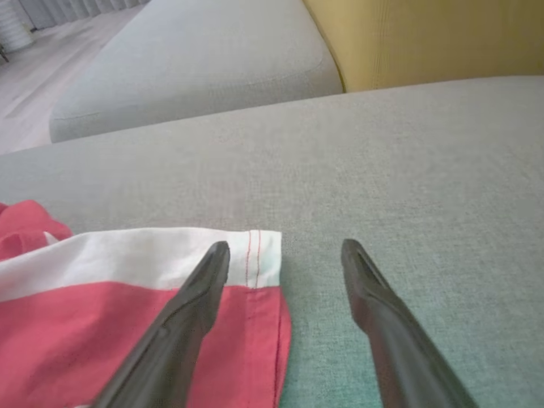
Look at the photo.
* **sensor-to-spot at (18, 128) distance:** 139.2cm
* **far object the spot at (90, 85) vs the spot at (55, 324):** the spot at (90, 85)
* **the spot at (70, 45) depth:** 240.4cm
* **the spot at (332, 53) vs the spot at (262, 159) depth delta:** 31.9cm
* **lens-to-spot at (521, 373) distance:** 11.3cm
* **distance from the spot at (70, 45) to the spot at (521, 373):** 322.4cm
